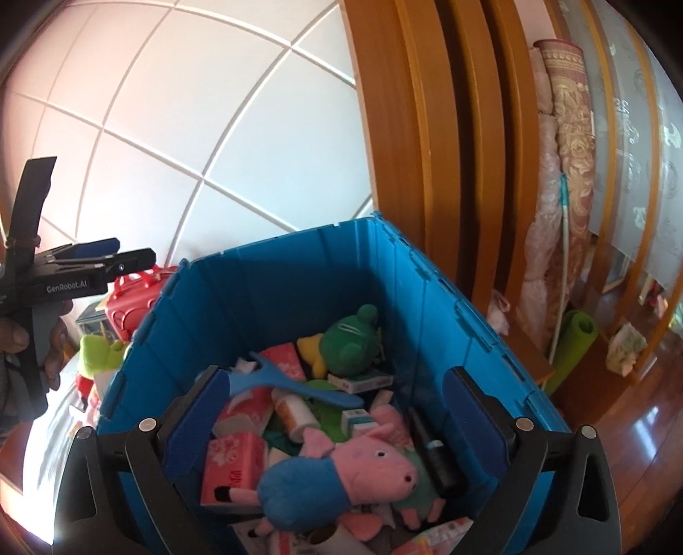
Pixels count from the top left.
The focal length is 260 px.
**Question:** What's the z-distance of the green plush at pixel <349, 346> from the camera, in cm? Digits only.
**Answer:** 44.1

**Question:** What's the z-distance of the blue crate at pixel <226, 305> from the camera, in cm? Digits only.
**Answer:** 52.9

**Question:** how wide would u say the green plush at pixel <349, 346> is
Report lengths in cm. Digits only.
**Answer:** 11.6

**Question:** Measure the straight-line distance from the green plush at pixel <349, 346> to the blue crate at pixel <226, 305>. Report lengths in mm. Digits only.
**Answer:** 280

